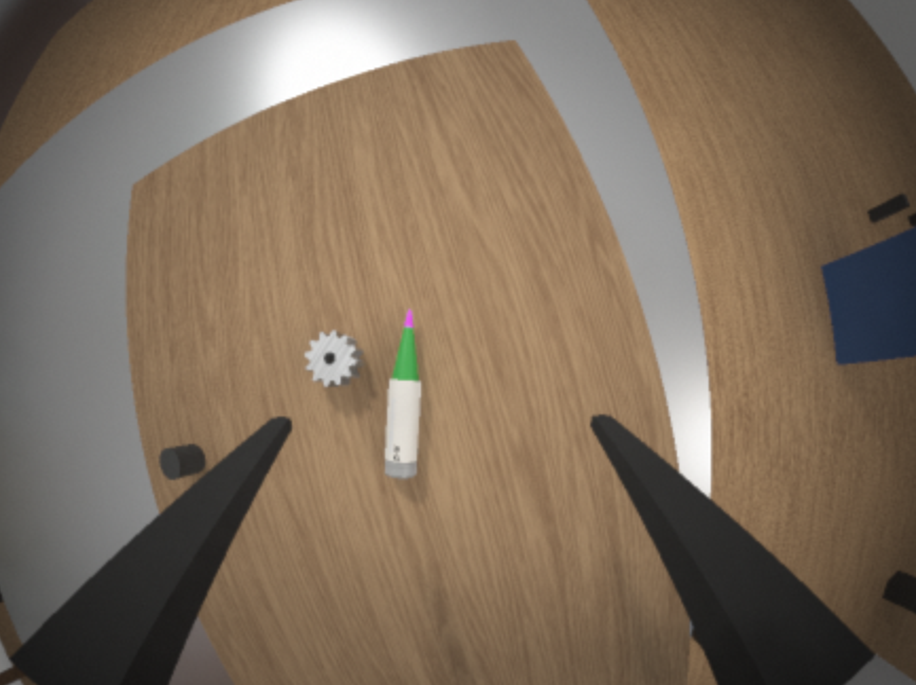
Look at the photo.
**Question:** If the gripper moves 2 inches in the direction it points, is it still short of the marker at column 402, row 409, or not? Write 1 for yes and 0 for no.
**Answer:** 1

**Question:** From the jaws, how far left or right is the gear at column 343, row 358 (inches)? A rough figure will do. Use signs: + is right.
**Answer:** -2

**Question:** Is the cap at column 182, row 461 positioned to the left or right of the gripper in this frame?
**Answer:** left

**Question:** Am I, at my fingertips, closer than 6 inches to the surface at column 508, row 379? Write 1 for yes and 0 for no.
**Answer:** 1

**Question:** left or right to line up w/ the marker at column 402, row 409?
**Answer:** left

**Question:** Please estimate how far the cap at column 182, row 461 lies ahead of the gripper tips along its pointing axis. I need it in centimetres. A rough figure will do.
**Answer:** 5

